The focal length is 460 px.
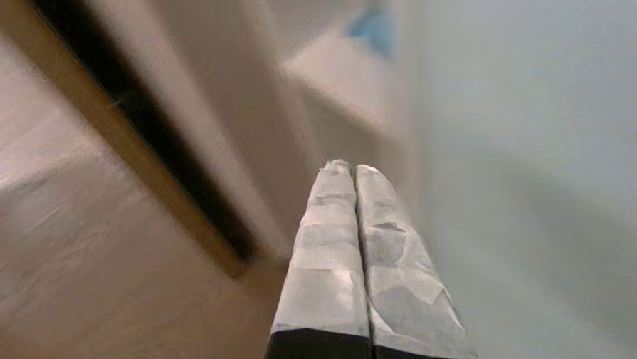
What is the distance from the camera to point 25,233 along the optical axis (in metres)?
1.27

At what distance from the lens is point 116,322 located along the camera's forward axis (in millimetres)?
1032

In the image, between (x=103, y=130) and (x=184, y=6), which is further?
(x=103, y=130)

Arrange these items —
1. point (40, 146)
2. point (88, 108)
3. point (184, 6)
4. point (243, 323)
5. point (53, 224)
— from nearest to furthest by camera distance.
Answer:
point (184, 6), point (88, 108), point (243, 323), point (53, 224), point (40, 146)

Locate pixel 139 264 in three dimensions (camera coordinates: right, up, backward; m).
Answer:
(-0.444, -0.212, -1.107)

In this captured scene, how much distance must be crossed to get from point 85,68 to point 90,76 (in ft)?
0.04

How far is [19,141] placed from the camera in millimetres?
1556

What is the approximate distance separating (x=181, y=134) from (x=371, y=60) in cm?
35.8

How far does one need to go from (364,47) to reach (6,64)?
1.95 meters

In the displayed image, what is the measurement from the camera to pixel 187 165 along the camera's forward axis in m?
0.81

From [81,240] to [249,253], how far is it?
495 millimetres

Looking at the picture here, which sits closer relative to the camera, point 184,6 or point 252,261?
point 184,6

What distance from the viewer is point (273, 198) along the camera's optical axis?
2.535ft

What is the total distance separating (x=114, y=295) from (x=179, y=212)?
44.0 cm

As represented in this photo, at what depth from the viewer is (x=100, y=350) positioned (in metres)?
1.00

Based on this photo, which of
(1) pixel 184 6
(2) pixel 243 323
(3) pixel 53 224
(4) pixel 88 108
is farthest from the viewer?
(3) pixel 53 224

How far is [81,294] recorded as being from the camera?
1.10 metres

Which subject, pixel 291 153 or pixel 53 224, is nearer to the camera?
pixel 291 153

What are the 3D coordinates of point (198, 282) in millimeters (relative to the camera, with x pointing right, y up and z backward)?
(-280, -241, -1045)

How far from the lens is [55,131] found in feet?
5.05

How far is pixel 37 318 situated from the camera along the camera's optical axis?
3.590 feet

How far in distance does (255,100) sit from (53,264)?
88.6 cm

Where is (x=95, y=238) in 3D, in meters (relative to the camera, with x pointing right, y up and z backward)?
(-0.596, -0.159, -1.188)
